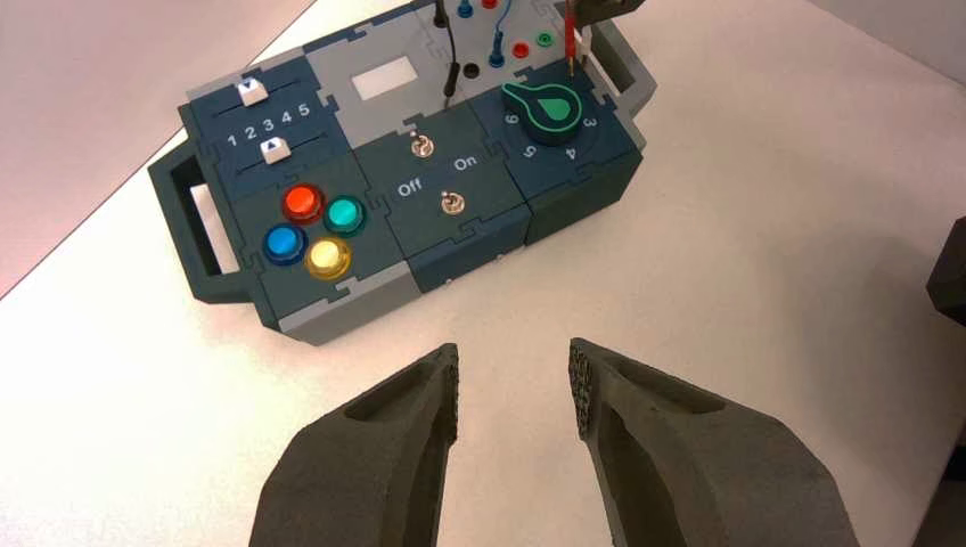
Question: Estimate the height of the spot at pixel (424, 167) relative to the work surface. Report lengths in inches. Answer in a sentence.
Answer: Its height is 3.4 in.

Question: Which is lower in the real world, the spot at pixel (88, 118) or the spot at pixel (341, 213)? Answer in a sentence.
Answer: It's the spot at pixel (88, 118).

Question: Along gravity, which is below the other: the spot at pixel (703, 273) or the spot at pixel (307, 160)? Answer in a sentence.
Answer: It's the spot at pixel (703, 273).

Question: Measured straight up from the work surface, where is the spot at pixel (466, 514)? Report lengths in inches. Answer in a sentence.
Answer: It's 0.0 in up.

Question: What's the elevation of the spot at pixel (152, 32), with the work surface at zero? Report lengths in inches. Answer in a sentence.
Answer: Its height is 3.5 in.

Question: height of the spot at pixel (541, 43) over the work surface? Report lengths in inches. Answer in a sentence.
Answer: It's 3.5 in up.

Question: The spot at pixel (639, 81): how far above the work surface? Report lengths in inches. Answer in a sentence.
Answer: It's 3.4 in up.

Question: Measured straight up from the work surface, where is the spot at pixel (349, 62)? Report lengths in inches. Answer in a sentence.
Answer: It's 3.4 in up.

